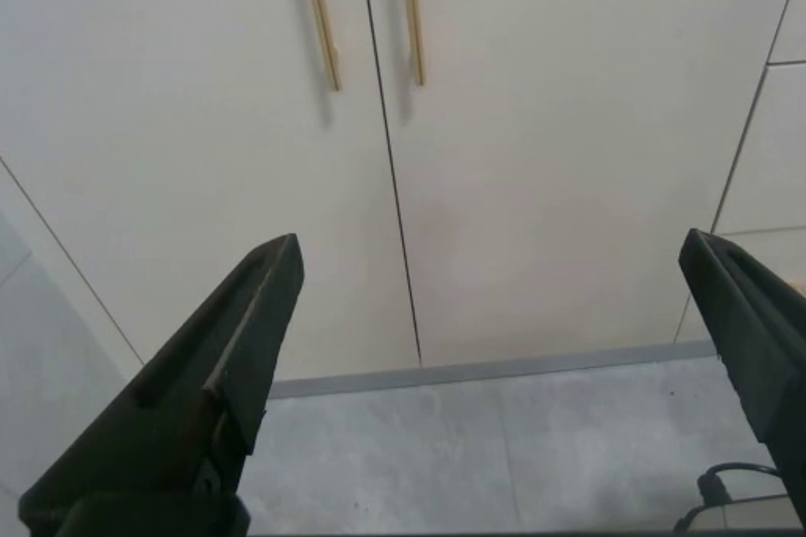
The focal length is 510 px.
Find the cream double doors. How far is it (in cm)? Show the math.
Pixel: (568, 172)
Edge pixels: (21, 181), (723, 181)
Apparent span = 723 - 21 = 702 px
Real span ≈ 79.1 cm
Depth = focal length · real span / apparent span = 510 · 79.1 / 702 = 57.5 cm
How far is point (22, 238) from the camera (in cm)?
57.8
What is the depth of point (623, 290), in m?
0.73
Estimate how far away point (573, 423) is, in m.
0.83
